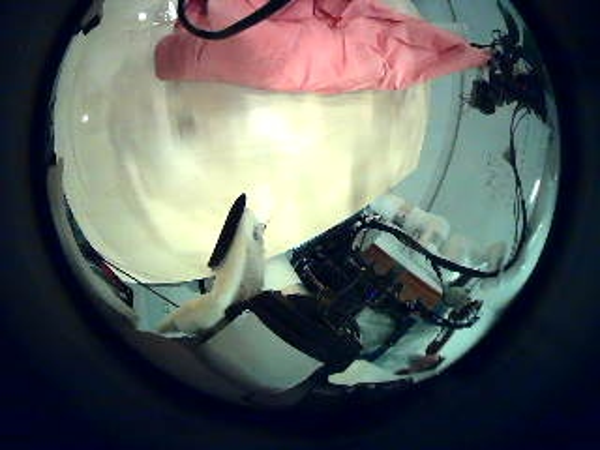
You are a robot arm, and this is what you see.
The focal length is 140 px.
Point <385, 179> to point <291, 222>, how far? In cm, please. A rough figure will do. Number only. 35
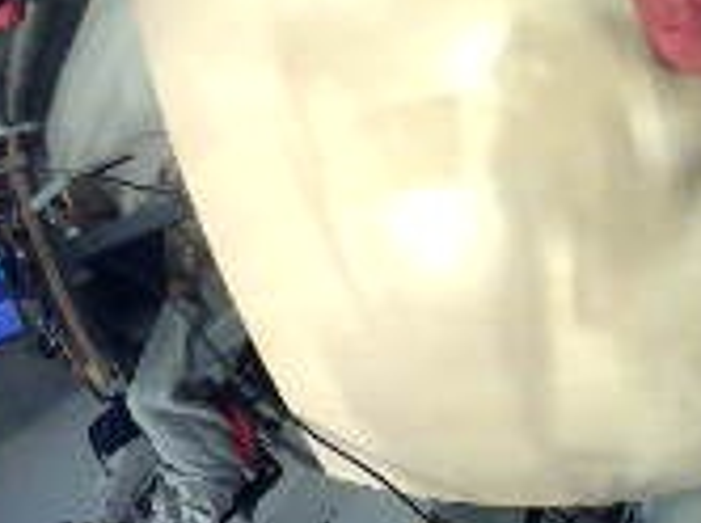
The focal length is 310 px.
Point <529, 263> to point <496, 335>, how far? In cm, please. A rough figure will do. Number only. 5
